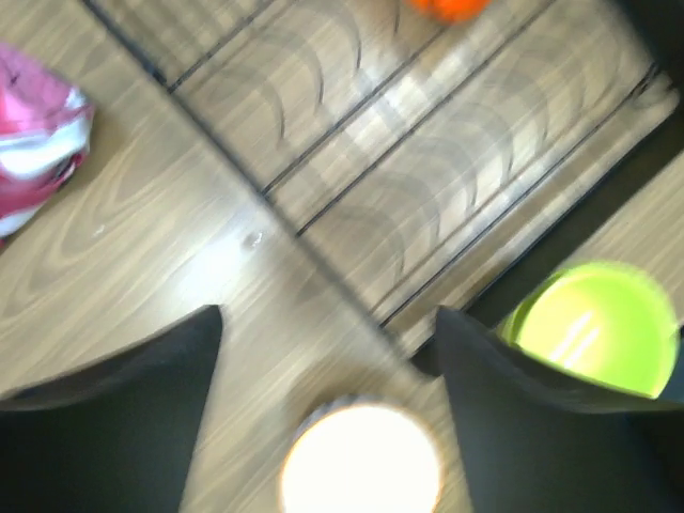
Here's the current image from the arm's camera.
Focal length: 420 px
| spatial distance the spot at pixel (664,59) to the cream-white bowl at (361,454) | 35 centimetres. |
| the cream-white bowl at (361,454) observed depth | 29 centimetres. |
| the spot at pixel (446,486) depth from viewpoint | 35 centimetres. |
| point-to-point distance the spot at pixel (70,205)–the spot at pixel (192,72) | 13 centimetres. |
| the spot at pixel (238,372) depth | 32 centimetres. |
